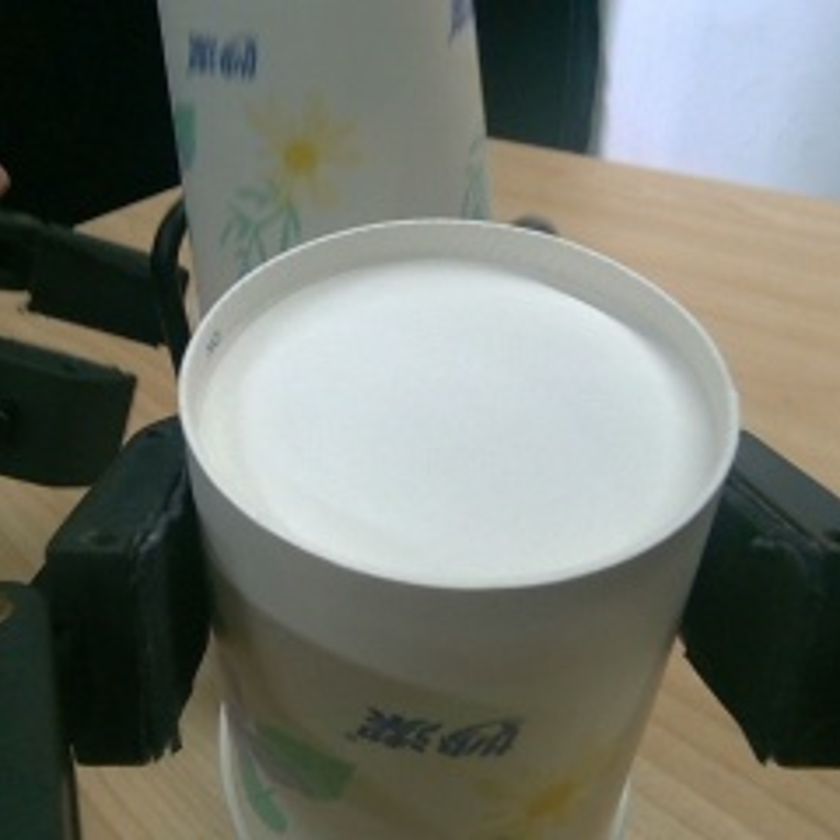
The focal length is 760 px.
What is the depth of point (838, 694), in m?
0.072
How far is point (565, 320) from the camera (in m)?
0.084
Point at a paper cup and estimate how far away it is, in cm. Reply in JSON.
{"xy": [460, 397], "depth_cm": 7.7}
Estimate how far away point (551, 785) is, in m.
0.077
